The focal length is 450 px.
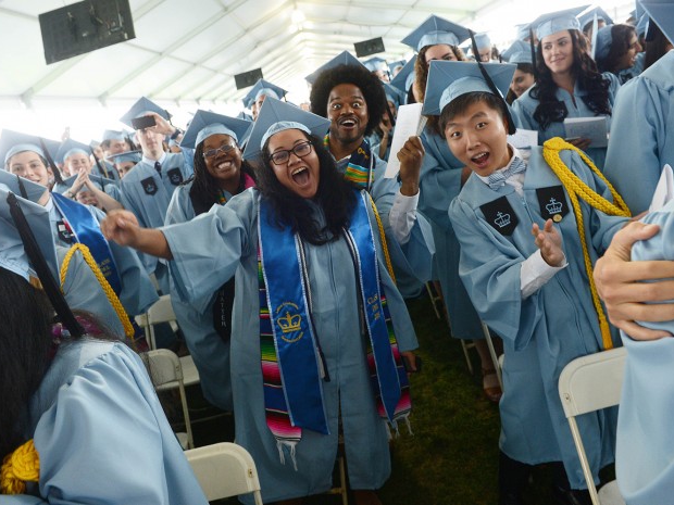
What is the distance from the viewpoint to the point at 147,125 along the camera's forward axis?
15.8 ft

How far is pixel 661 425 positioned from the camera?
2.31ft

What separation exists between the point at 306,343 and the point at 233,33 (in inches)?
574

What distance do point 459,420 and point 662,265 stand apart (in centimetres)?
249

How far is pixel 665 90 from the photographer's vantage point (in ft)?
6.04

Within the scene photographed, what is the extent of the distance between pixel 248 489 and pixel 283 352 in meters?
0.64

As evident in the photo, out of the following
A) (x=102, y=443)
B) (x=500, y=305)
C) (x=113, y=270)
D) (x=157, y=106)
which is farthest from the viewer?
(x=157, y=106)

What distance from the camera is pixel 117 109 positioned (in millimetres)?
11752

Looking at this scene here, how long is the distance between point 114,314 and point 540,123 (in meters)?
2.82

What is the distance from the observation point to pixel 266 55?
21.1 meters

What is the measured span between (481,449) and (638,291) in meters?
2.24

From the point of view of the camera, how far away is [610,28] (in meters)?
3.96

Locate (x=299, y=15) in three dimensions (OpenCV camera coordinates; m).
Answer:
(-1.45, -9.13, 17.17)

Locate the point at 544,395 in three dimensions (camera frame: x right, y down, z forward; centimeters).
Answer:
(91, 63, 196)

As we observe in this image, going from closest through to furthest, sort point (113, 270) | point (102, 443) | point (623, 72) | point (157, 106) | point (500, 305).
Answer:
point (102, 443)
point (500, 305)
point (113, 270)
point (623, 72)
point (157, 106)

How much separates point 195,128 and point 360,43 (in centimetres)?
682

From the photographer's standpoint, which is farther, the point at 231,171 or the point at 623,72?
the point at 623,72

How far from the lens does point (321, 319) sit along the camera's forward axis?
2.05 metres

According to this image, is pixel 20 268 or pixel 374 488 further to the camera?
pixel 374 488

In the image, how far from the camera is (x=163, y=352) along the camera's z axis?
247 cm

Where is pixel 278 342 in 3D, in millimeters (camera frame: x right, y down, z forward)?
(-264, 409, 2018)

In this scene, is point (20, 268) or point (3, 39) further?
point (3, 39)

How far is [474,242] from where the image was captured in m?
1.99
